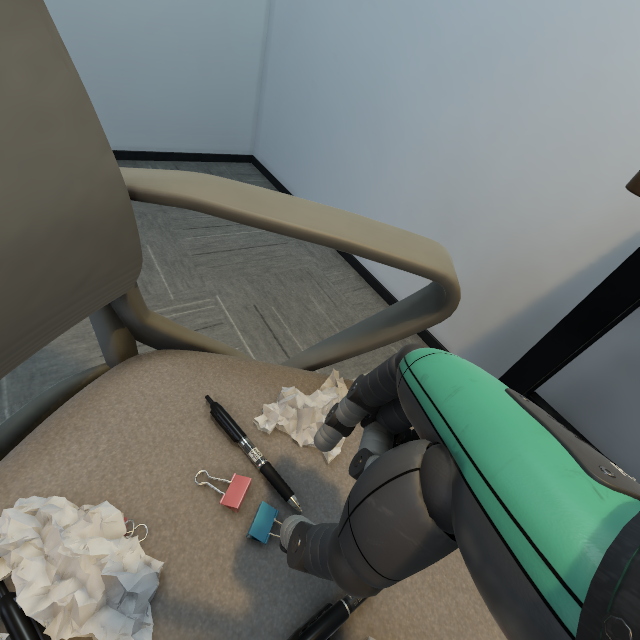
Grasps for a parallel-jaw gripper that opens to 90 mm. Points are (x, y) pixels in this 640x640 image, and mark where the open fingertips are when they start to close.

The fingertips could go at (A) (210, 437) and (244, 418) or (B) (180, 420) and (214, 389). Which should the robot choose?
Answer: A

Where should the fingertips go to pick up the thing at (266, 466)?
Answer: [[240, 463], [259, 438]]

